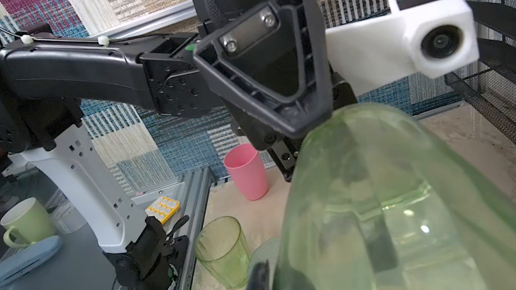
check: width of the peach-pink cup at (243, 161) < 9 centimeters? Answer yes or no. Yes.
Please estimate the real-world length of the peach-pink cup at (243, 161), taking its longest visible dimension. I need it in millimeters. Roughly 119 millimeters.
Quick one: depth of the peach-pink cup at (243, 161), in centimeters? Roughly 68.2 centimeters.
